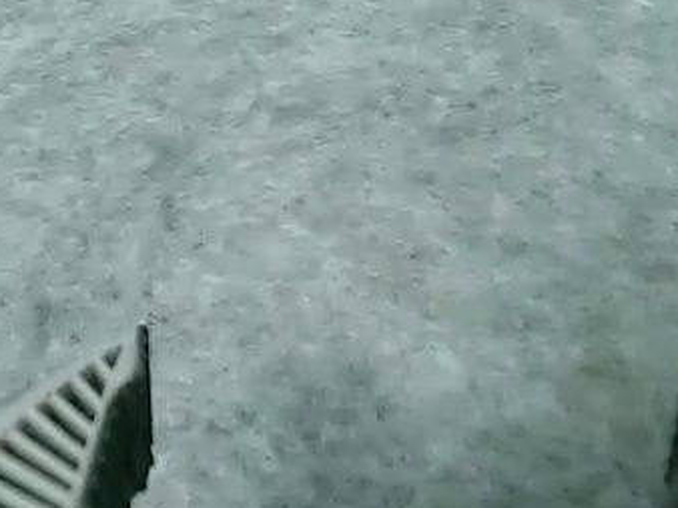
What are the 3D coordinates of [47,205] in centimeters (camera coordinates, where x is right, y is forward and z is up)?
(-7.0, 21.1, 1.1)

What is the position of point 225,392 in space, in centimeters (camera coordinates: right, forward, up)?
(-2.4, 19.1, -2.9)

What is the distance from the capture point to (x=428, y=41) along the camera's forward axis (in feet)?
0.773

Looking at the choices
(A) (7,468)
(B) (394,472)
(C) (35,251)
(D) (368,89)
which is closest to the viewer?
(A) (7,468)

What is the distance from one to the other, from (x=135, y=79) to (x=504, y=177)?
0.096 m

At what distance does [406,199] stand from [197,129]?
55mm

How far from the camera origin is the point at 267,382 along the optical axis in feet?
0.631

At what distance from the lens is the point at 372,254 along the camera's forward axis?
0.678 feet

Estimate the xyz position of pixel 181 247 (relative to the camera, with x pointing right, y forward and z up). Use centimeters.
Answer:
(-3.6, 20.7, 0.1)

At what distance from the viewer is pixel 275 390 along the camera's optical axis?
192 mm

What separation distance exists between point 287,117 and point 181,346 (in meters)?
0.065

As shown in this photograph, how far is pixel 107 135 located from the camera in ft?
0.725

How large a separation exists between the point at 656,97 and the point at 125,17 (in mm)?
138

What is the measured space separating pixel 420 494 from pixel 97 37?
5.61 inches

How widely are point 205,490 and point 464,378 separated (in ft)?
0.190

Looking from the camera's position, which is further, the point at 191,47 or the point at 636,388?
the point at 191,47

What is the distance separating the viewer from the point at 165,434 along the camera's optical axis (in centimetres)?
18.7

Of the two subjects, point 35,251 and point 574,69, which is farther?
point 574,69

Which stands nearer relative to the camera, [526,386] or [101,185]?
[526,386]

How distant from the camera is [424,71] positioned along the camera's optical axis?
231mm

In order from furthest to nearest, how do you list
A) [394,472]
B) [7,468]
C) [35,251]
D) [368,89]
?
[368,89]
[35,251]
[394,472]
[7,468]

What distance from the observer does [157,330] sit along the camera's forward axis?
0.648ft

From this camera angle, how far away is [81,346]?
0.641 ft
